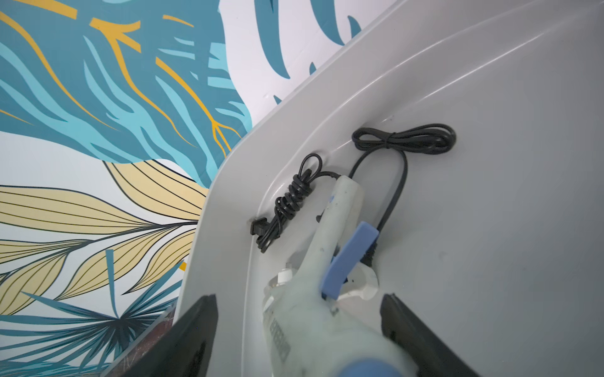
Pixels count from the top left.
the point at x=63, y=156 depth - 24cm
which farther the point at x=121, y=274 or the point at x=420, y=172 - the point at x=121, y=274
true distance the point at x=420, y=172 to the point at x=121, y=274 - 49cm
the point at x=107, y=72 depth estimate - 21cm
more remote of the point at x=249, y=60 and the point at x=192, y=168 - the point at x=192, y=168
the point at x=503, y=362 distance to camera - 12cm
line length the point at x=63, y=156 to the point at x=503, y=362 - 42cm
